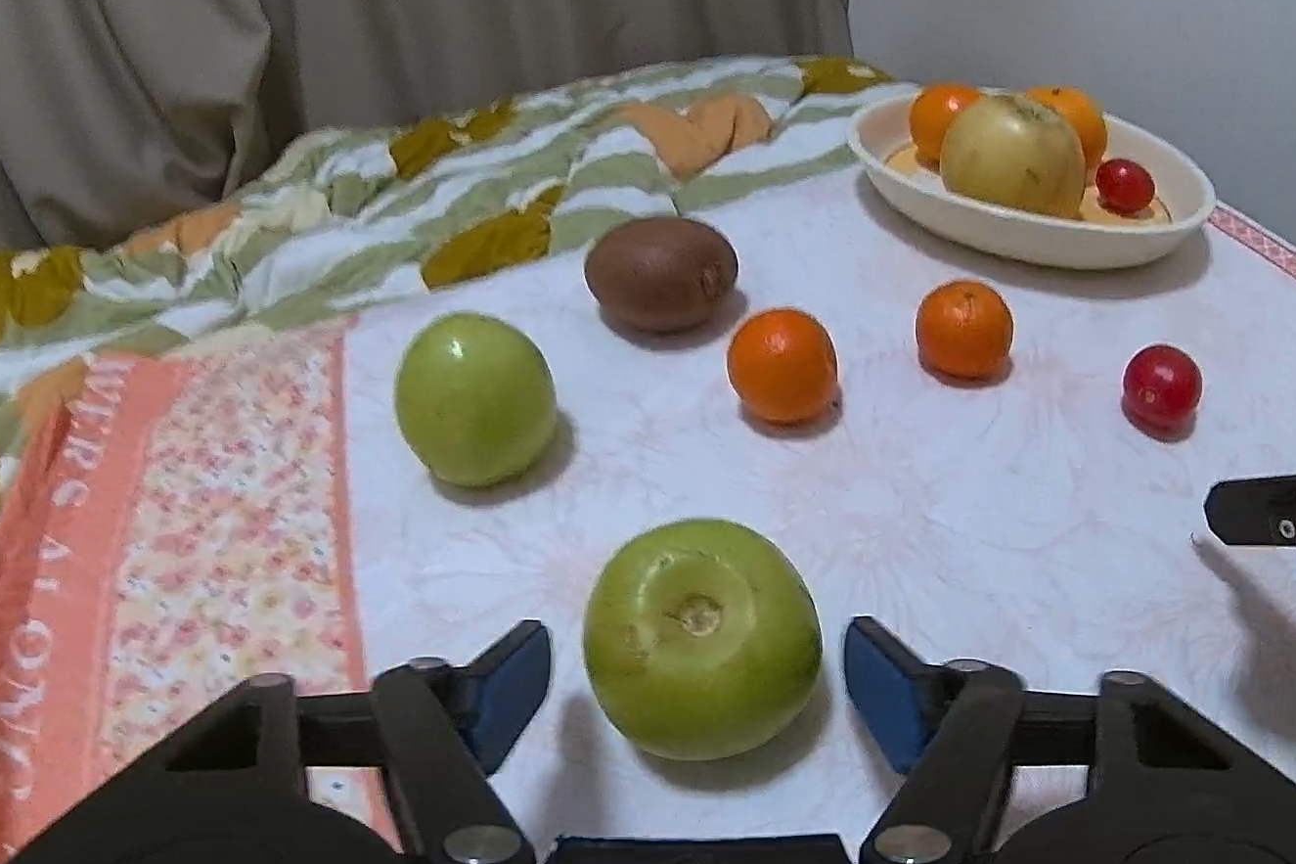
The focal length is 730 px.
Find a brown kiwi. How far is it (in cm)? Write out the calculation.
Location: (660, 272)
Edge pixels: (585, 276), (737, 276)
Size in the image = 737 − 585 = 152 px
Real size ≈ 5.8 cm
Distance = focal length × real size ÷ size in the image = 730 × 5.8 ÷ 152 = 27.9 cm
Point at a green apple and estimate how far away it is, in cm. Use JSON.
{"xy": [702, 636], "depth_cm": 13.9}
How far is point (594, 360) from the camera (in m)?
0.28
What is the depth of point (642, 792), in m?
0.16
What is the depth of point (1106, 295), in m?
0.28
